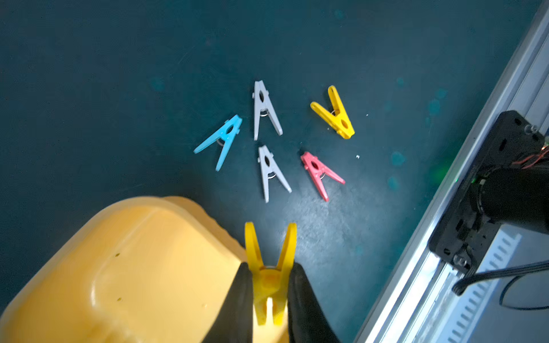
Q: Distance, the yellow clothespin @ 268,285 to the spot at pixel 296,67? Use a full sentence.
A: The segment joining the yellow clothespin @ 268,285 and the spot at pixel 296,67 has a length of 19.7 centimeters.
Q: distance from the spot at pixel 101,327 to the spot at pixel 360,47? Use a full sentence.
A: The estimated distance from the spot at pixel 360,47 to the spot at pixel 101,327 is 38.4 centimeters.
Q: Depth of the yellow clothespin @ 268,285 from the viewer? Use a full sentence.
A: Measured from the camera, the yellow clothespin @ 268,285 is 8.6 centimeters away.
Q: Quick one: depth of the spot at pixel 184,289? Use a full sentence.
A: The depth of the spot at pixel 184,289 is 20.1 centimeters.
